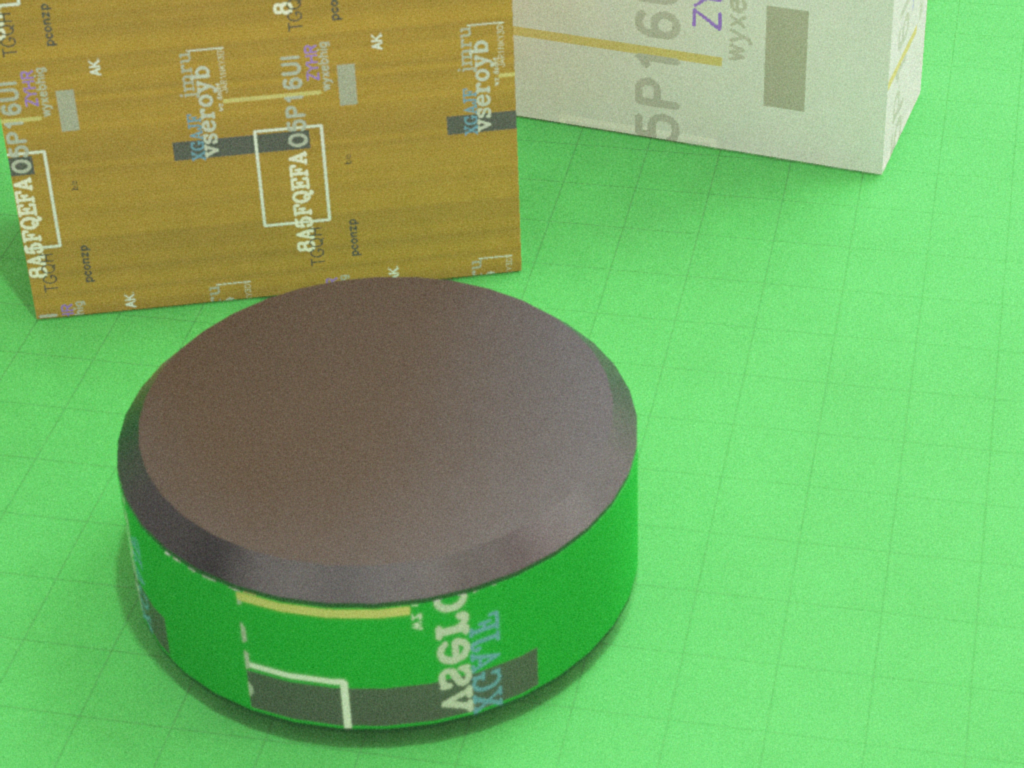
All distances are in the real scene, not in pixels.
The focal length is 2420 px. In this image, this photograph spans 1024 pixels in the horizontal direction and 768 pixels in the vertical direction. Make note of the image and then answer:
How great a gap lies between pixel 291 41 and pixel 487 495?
4.54 inches

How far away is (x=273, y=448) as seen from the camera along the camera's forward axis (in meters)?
0.385

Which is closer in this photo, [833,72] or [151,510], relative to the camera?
[151,510]

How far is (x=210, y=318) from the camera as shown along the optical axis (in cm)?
47.6

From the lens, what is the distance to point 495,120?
0.464m

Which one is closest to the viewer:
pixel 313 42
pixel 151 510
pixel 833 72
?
pixel 151 510

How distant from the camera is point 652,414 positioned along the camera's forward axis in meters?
0.447

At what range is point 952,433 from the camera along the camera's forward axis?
44.0 centimetres

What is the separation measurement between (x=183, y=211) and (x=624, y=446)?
122mm

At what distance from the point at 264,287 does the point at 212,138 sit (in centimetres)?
3.6

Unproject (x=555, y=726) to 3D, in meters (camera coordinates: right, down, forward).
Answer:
(0.007, 0.054, 0.383)

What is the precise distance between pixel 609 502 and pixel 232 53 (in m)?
0.125

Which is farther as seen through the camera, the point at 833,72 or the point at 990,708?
the point at 833,72

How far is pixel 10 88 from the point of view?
446 mm

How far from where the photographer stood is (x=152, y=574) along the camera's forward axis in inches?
15.05

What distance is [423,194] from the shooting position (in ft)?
1.546

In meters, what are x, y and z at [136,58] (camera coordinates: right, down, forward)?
(-0.069, -0.060, 0.446)

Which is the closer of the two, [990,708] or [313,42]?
[990,708]

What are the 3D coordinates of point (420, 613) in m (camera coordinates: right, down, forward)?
(-0.014, 0.034, 0.363)

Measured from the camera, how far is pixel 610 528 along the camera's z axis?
381mm

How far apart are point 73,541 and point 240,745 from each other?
0.061 m

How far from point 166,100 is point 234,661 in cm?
12.4

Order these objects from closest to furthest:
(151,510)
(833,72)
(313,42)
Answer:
(151,510), (313,42), (833,72)
